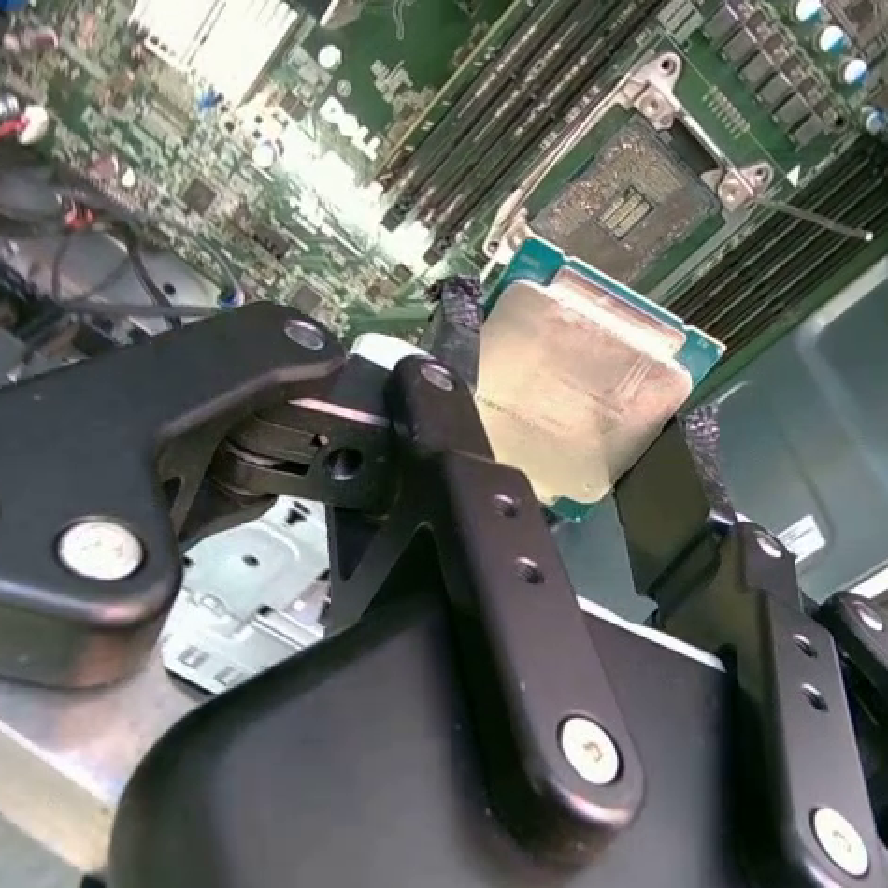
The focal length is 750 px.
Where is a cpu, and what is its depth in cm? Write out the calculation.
Pixel: (576, 386)
Opposite edges: (488, 314), (654, 439)
Size in the image = √((654 − 488)² + (439 − 314)²) = 208 px
Real size ≈ 4.2 cm
Depth = focal length × real size / size in the image = 750 × 4.2 / 208 = 15.1 cm
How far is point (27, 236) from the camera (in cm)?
30.0
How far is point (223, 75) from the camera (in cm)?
26.9
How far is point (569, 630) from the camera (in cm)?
7.3
